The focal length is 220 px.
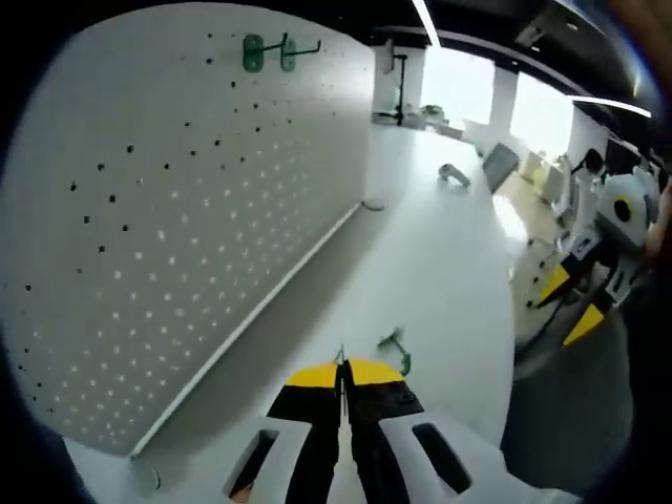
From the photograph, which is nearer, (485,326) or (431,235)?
(485,326)

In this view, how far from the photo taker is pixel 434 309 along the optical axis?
1.015 feet

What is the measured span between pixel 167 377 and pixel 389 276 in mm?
351

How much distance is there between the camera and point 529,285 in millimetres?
1554

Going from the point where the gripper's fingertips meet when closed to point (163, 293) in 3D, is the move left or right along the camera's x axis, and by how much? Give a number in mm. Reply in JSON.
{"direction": "left", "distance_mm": 157}

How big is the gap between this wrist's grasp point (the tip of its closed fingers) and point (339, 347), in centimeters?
15.7

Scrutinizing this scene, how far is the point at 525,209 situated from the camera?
2.637 m

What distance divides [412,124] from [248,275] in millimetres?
3314

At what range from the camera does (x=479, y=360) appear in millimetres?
240

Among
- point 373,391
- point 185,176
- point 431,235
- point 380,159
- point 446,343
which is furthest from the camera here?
point 380,159

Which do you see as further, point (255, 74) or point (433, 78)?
point (433, 78)

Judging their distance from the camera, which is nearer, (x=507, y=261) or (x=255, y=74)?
(x=255, y=74)

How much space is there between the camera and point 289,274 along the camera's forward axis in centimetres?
34.9

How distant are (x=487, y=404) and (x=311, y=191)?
393 millimetres

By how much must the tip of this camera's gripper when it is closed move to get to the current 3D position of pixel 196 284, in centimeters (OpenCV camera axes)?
(-14.0, -2.3, 6.6)

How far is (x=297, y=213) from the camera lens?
314 mm

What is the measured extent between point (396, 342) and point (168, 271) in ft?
0.893

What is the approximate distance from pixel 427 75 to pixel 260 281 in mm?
5658

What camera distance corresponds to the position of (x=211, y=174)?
16.6 centimetres

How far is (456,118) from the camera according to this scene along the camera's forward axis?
3.917m

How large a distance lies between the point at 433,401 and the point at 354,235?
326mm

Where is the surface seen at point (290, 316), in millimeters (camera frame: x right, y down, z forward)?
(-68, 84, 299)

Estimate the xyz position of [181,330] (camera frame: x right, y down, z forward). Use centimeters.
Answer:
(-16.5, 7.7, 18.2)

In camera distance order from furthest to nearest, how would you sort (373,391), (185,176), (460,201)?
(460,201), (185,176), (373,391)

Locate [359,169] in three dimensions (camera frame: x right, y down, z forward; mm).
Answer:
(45, -189, 458)

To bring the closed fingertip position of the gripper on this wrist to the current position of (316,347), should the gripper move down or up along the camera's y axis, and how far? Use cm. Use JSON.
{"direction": "down", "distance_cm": 6.4}

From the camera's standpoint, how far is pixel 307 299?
32.1 cm
